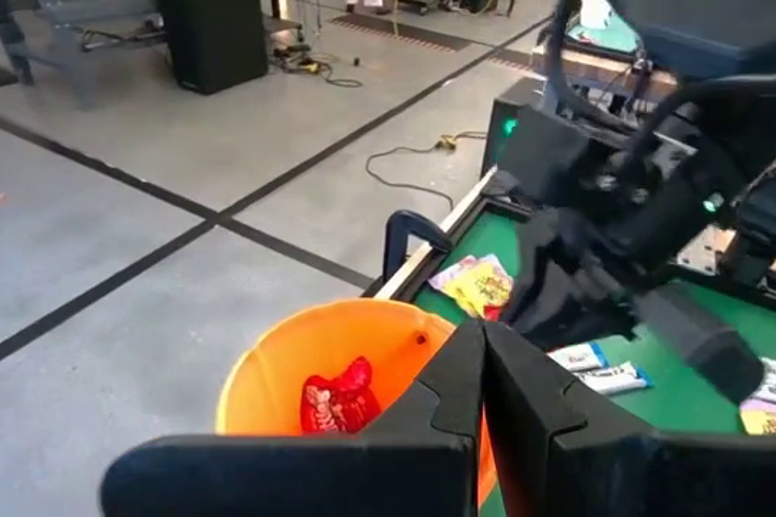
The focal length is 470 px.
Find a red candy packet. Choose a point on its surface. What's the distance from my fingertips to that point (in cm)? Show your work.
Where the fingertips would meet: at (485, 344), depth ≈ 11.0 cm
Red candy packet: at (339, 408), depth ≈ 37.1 cm
Forward = object depth − fingertip depth = 37.1 − 11.0 = 26.1 cm
Right of the fingertips ≈ -9.2 cm
Down from the fingertips ≈ 9.7 cm
Total distance = √(forward² + right² + down²) = √(26.1² + (-9.2)² + 9.7²) = 29.3 cm
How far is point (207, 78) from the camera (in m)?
3.03
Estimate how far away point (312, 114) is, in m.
3.03
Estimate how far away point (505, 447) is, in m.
0.08
